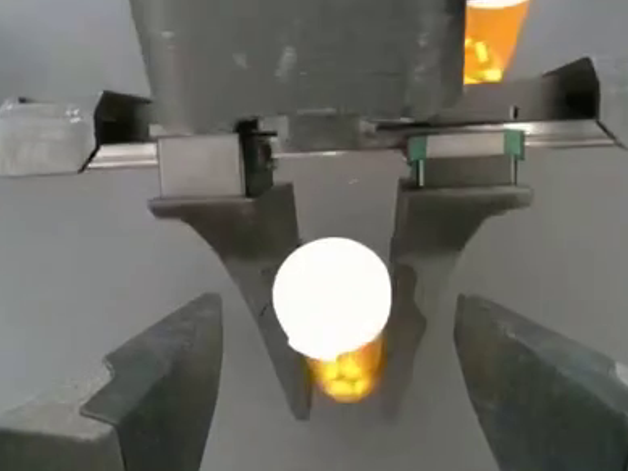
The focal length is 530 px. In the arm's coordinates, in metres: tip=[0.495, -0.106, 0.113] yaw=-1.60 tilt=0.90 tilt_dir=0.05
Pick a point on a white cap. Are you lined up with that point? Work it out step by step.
White cap: at (333, 284)
Where the gripper would land if it went straight down: (337, 332)
Error right in the image ~ 0.000 m
Error up in the image ~ 0.011 m
Image right, in the arm's axes = (cos(yaw), sin(yaw)) = (cos(-1.60), sin(-1.60)) = (-0.029, -1.000)
Image up, in the arm's axes = (-sin(yaw), cos(yaw)) = (1.000, -0.029)
Move = error right * image right + error up * image up = 0.000 * (-0.029, -1.000) + 0.011 * (1.000, -0.029) = (0.011, 0.000) m
Goal = tip + move = (0.495, -0.106) + (0.011, 0.000) = (0.506, -0.106) m
Length of the move = sqrt(0.011**2 + 0.000**2) = 0.011 m
Lined up (within 0.02 m)? 0.011 < 0.02, so yes
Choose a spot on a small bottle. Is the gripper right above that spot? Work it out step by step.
Small bottle: at (498, 13)
Where the gripper would land if it went straight down: (337, 332)
Error right in the image ~ 0.076 m
Error up in the image ~ 0.160 m
Image right, in the arm's axes = (cos(yaw), sin(yaw)) = (cos(-1.60), sin(-1.60)) = (-0.029, -1.000)
Image up, in the arm's axes = (-sin(yaw), cos(yaw)) = (1.000, -0.029)
Move = error right * image right + error up * image up = 0.076 * (-0.029, -1.000) + 0.160 * (1.000, -0.029) = (0.158, -0.081) m
Goal = tip + move = (0.495, -0.106) + (0.158, -0.081) = (0.653, -0.187) m
Length of the move = sqrt(0.158**2 + (-0.081)**2) = 0.178 m
Lined up (within 0.02 m)? 0.178 >= 0.02, so no
